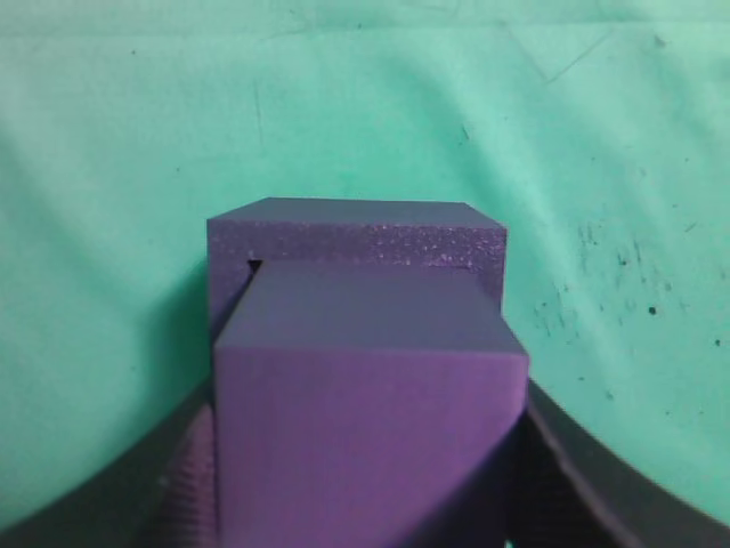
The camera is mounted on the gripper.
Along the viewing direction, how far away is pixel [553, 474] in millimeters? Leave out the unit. 86
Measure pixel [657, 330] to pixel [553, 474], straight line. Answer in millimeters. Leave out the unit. 180
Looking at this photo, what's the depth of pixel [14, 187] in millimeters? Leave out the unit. 234
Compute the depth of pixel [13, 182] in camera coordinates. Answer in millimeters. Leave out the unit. 234
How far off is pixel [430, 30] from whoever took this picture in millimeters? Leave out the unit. 225
